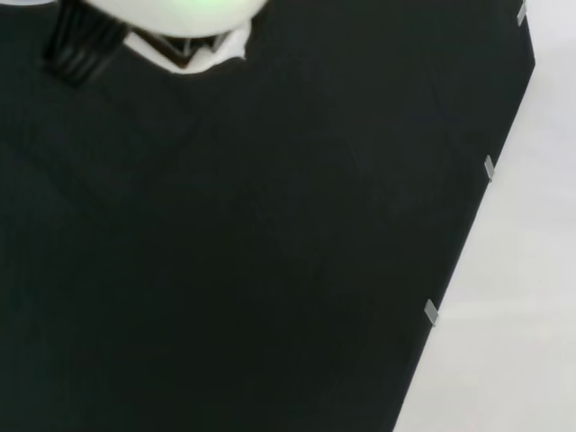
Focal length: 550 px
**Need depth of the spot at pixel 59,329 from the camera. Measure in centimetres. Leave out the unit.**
34.3

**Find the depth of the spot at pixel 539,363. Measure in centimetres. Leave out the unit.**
68.6

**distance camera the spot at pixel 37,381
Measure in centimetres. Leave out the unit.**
33.5

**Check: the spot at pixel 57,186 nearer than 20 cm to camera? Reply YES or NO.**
NO

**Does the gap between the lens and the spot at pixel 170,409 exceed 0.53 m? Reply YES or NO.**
NO

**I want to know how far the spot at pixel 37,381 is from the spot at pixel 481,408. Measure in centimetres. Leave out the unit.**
53.9

